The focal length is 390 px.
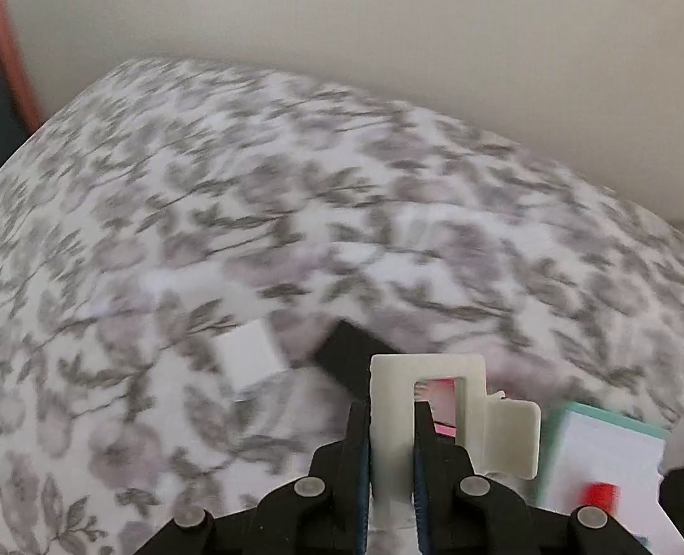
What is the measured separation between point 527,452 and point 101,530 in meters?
0.285

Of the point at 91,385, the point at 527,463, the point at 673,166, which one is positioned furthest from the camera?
the point at 673,166

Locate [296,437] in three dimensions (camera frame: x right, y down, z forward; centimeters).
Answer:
(-3.2, 10.5, 23.9)

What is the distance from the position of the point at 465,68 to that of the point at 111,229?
42.6cm

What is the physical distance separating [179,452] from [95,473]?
0.079 metres

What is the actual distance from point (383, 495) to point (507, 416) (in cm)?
5.1

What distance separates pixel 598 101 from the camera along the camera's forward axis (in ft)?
1.081

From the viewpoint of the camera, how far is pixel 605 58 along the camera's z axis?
0.291 meters

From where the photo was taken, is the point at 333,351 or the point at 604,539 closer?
the point at 604,539

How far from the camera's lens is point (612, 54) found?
283 mm

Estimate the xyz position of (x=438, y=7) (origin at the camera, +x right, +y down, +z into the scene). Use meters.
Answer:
(0.097, -0.311, 0.350)

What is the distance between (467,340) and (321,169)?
0.220 m

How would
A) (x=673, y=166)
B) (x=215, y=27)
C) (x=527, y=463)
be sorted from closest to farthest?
(x=527, y=463) < (x=673, y=166) < (x=215, y=27)

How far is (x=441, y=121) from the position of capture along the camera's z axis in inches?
16.45

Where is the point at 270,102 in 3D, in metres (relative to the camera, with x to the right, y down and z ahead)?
(-0.093, -0.221, 0.446)

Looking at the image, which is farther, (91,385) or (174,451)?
(91,385)

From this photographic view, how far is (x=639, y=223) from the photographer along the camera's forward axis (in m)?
0.341

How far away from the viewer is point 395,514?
9.6cm

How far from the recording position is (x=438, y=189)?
14.11 inches

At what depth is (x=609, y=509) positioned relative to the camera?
17.7 cm

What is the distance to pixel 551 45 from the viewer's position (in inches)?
12.50

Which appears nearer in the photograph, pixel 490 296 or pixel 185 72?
pixel 490 296

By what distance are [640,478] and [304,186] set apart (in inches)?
15.46
